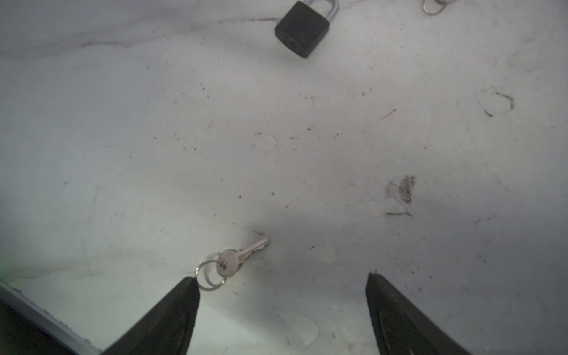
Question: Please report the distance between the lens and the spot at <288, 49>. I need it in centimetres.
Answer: 16 centimetres.

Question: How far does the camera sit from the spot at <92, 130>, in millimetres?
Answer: 166 millimetres.

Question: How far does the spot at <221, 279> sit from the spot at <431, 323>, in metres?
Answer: 0.12 metres.

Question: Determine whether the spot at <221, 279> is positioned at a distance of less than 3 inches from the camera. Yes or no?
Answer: No.

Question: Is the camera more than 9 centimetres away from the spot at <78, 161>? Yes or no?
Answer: Yes.

